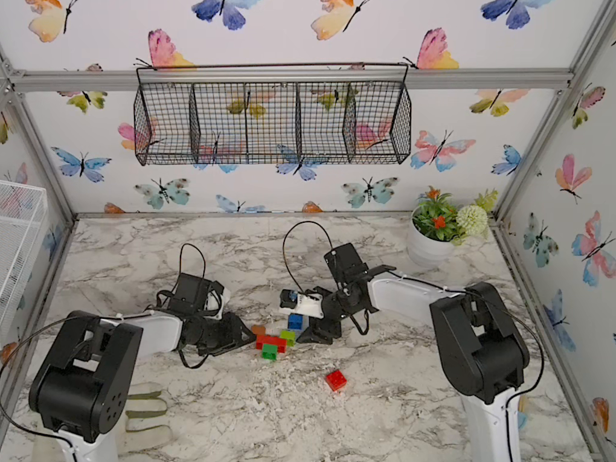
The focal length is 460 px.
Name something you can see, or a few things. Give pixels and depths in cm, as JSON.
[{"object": "black wire basket", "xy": [203, 114], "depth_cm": 100.2}, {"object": "green strap loop", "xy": [141, 413], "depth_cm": 89.0}, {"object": "potted artificial plant", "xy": [438, 223], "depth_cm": 100.3}]
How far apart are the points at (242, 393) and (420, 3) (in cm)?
82.9
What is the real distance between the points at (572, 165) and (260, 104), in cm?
69.0
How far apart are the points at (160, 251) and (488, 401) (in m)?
0.82
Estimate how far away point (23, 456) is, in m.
0.84
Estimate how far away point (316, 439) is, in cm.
86.2
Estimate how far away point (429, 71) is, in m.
0.96
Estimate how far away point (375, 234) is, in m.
1.20
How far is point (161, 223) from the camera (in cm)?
122.2
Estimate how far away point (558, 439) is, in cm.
86.2
